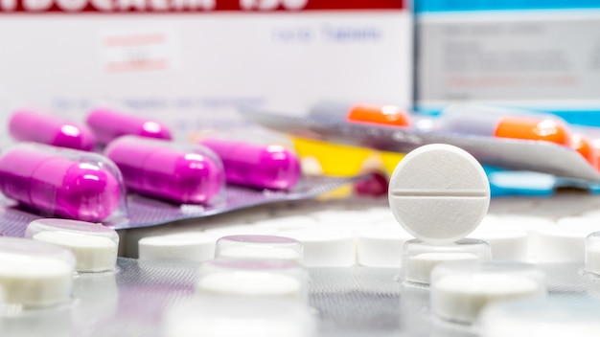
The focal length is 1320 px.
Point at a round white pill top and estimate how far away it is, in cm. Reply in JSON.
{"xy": [439, 193], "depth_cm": 12.7}
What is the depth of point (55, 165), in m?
0.150
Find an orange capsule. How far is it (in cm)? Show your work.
Pixel: (504, 123)
Opposite edges: (440, 117), (569, 131)
Span in the image = √((569 - 440)² + (131 - 117)²) = 130 px
True span ≈ 1.8 cm
Distance = focal length × true span / span in the image = 1320 × 1.8 / 130 = 18.3 cm
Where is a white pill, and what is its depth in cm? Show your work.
Pixel: (480, 287)
Opposite edges: (430, 296), (544, 277)
Span in the image = √((544 - 430)² + (296 - 277)²) = 116 px
True span ≈ 1.0 cm
Distance = focal length × true span / span in the image = 1320 × 1.0 / 116 = 11.4 cm
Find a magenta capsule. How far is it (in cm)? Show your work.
Pixel: (168, 168)
Opposite edges: (104, 151), (223, 184)
Span in the image = √((223 - 104)² + (184 - 151)²) = 123 px
True span ≈ 1.5 cm
Distance = focal length × true span / span in the image = 1320 × 1.5 / 123 = 16.1 cm
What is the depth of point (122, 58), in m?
0.238
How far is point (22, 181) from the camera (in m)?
0.155
